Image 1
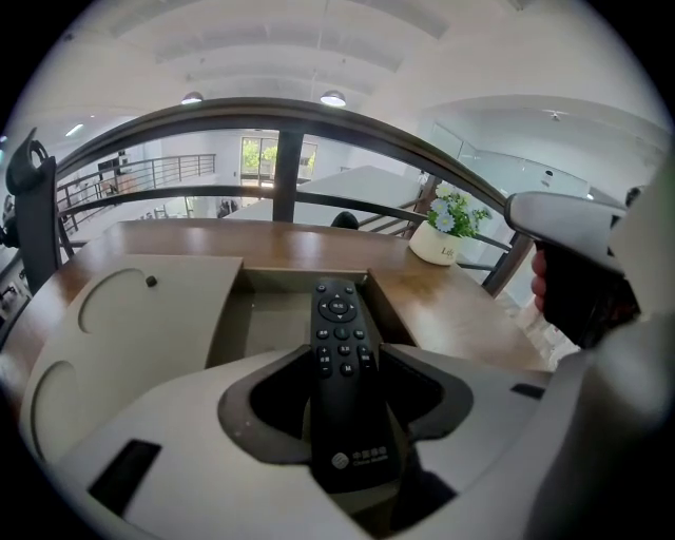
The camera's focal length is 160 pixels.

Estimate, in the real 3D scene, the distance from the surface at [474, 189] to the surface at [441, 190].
40.3 cm
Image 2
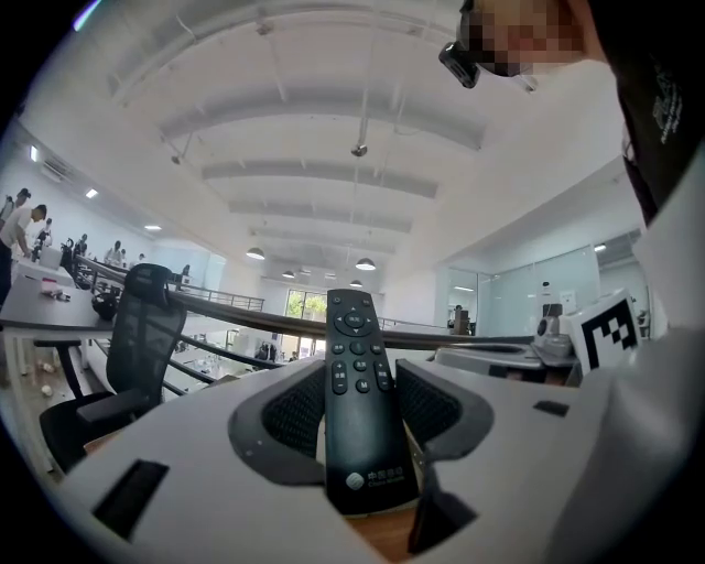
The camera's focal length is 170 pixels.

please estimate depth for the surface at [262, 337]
692.8 cm
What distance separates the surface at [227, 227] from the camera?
411.4 cm
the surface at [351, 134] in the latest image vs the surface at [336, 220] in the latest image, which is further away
the surface at [336, 220] in the latest image
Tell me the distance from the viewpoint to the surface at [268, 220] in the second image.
468.9 cm
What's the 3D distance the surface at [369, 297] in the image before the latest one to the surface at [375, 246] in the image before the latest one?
19.6 cm
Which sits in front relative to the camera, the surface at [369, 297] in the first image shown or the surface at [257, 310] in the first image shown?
the surface at [257, 310] in the first image shown
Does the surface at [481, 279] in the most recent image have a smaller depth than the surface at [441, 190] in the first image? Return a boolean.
false
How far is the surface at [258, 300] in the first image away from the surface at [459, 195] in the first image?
37.2 cm
